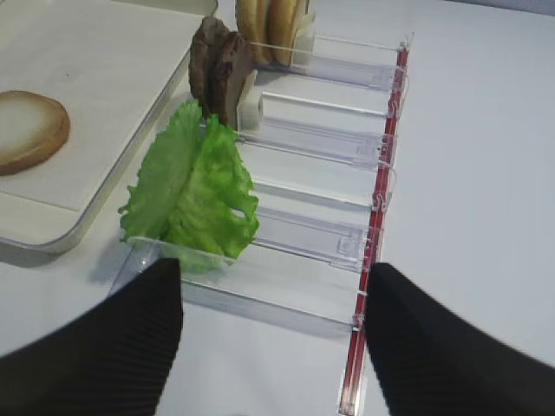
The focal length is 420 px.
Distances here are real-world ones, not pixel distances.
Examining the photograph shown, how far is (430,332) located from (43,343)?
70mm

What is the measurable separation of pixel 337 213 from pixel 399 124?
128mm

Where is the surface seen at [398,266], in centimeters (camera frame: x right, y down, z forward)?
(9.3, 5.6, 33.4)

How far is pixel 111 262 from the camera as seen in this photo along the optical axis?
1.103 ft

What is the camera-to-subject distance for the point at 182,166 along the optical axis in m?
0.301

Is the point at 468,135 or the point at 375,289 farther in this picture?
the point at 468,135

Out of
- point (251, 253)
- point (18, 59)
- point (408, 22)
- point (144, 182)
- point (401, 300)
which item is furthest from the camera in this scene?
point (408, 22)

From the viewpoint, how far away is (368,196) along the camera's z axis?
0.373m

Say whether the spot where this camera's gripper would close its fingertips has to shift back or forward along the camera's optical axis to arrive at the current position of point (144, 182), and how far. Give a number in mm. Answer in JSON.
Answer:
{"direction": "forward", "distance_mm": 143}

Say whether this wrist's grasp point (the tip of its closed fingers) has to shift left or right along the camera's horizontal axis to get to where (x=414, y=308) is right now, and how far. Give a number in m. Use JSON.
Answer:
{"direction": "right", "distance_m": 0.029}

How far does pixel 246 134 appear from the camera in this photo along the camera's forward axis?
0.415 metres

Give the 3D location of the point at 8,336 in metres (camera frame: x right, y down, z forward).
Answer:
(-0.193, 0.101, 0.302)

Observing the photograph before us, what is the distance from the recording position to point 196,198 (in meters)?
0.300

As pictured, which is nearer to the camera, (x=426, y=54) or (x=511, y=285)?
(x=511, y=285)

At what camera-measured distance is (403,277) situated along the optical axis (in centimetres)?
10.7

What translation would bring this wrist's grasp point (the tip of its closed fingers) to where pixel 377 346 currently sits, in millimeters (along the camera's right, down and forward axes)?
(26, 14, -12)

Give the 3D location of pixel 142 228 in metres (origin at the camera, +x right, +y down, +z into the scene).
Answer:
(-0.095, 0.023, 0.292)

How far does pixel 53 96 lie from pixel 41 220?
6.05 inches

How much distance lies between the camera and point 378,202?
36.9cm

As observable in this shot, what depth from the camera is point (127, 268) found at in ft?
1.089

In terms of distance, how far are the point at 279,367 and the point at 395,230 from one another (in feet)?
0.473

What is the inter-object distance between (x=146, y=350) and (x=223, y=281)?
23.5 centimetres

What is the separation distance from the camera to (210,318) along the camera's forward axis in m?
0.310

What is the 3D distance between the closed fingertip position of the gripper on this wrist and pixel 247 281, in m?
0.210

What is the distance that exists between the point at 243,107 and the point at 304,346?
20.8 cm

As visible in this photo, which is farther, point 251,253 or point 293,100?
point 293,100

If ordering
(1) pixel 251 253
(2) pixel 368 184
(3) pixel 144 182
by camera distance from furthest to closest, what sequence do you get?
(2) pixel 368 184
(1) pixel 251 253
(3) pixel 144 182
